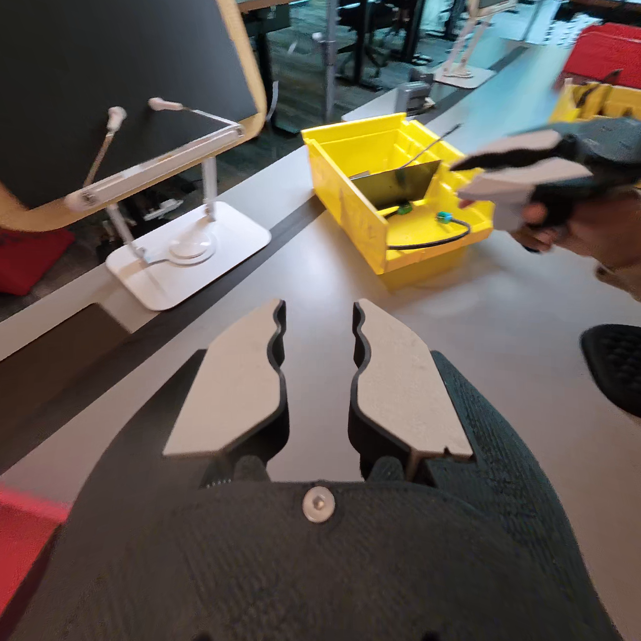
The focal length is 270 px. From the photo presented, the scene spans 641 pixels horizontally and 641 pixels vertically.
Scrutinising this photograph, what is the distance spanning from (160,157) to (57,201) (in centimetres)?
10.7

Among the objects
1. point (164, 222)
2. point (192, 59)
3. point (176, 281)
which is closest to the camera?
point (192, 59)

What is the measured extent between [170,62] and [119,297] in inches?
11.63

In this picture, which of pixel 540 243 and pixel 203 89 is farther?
pixel 203 89

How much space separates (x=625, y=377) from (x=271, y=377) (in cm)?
45.5

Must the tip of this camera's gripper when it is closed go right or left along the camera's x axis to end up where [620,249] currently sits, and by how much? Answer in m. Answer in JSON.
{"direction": "right", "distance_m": 0.279}

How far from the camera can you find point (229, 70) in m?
0.33

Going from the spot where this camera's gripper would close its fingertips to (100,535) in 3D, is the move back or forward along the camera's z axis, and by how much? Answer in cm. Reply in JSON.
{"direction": "back", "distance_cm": 9.5}

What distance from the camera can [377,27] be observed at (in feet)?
9.06

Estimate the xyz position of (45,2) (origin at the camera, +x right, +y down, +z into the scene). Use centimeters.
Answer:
(-22.1, -25.6, 21.6)

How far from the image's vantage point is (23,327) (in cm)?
36.3

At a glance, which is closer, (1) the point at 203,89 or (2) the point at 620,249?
(2) the point at 620,249

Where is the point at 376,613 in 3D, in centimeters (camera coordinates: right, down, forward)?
(0.8, 4.2, 3.8)

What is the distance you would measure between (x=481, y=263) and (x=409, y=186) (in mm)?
187

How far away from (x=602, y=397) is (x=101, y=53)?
2.119 feet

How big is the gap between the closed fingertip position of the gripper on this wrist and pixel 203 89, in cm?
33.5

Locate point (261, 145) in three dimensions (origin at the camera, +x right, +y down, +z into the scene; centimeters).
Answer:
(-46.0, -136.1, 208.7)

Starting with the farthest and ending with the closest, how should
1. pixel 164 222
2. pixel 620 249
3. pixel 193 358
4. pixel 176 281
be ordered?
pixel 164 222
pixel 176 281
pixel 620 249
pixel 193 358

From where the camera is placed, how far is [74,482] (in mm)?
269

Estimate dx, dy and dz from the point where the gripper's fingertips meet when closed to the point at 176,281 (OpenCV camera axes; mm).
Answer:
(-218, -49, 263)

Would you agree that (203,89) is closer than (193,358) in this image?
No

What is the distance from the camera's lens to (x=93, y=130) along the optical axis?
255 millimetres

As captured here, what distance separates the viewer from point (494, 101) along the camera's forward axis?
80.1 centimetres

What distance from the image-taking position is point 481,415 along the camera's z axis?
72 millimetres

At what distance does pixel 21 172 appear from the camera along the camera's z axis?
0.23 meters

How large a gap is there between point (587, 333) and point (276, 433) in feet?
1.56

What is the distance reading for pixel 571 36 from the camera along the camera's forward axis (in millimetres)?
2056
